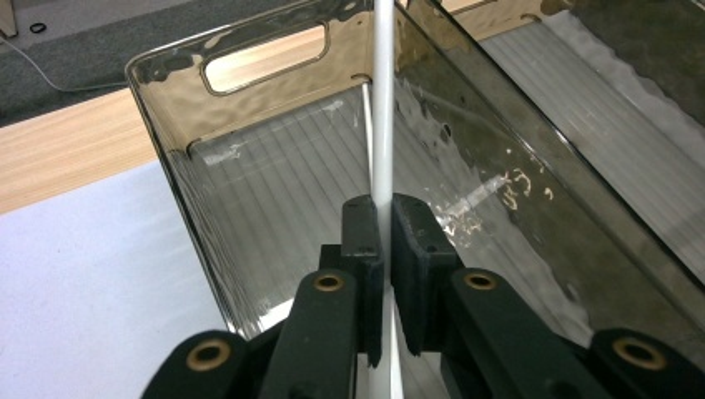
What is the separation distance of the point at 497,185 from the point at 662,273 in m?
0.083

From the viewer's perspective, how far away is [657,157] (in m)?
0.258

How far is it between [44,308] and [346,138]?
207mm

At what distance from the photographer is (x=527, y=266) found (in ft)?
0.700

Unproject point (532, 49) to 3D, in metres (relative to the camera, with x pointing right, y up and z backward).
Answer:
(0.155, 0.127, -0.303)

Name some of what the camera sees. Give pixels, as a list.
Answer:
- white chopstick (383, 100)

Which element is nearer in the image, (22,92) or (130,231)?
(130,231)

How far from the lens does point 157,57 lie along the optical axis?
0.630 feet

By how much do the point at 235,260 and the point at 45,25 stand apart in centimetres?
155.0

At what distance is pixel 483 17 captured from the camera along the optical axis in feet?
0.969

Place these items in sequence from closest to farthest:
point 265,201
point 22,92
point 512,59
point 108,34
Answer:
point 265,201, point 512,59, point 22,92, point 108,34

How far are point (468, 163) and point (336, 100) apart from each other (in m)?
0.110

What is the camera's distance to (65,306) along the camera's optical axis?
20.2cm

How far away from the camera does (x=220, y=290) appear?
0.129 meters

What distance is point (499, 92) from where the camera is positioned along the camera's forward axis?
0.189 m

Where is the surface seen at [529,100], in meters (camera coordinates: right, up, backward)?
(0.090, 0.049, -0.179)

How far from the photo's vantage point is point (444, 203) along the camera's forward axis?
0.236m

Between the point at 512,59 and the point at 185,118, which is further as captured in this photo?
the point at 512,59
